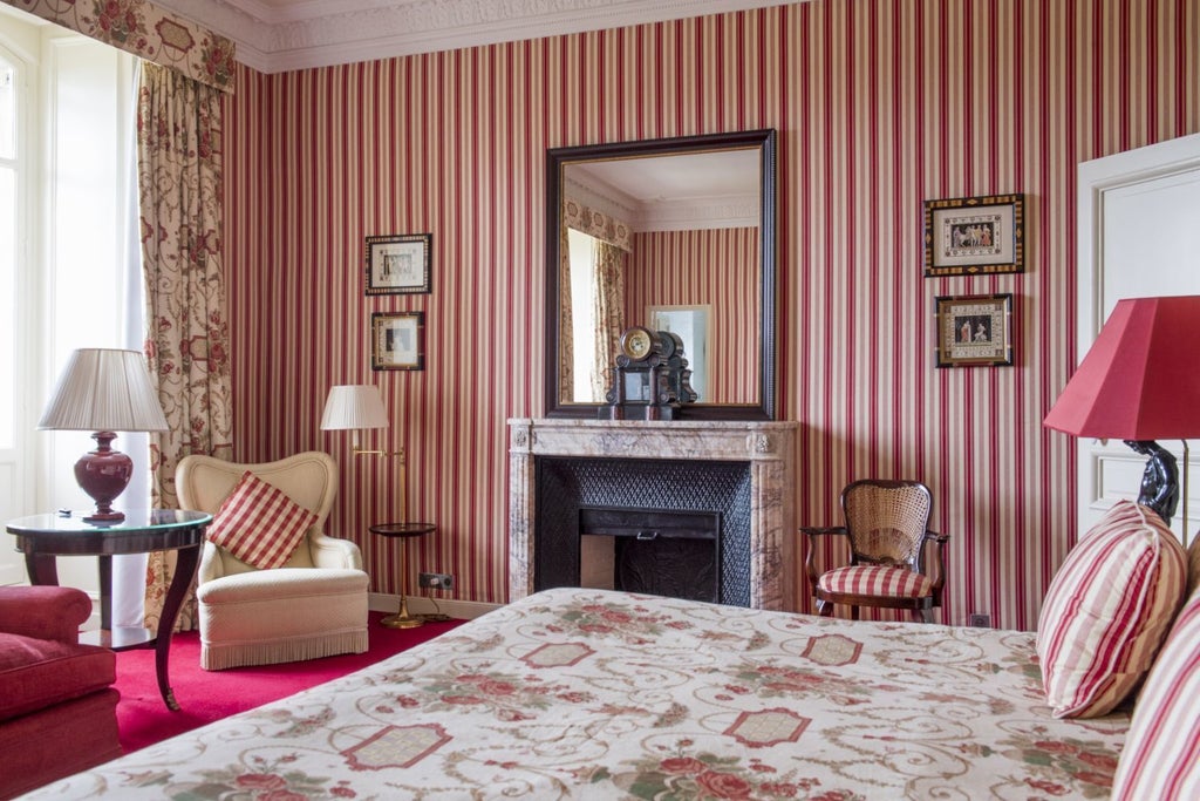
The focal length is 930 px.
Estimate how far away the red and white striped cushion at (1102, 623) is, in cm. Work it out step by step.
Endpoints: (1155, 514), (1054, 716)
Real span ≈ 38.3 cm
Span in pixels = √((1155 - 1054)² + (716 - 514)²) = 226 px
Distance = focal length · real span / span in pixels = 930 · 38.3 / 226 = 157.6 cm
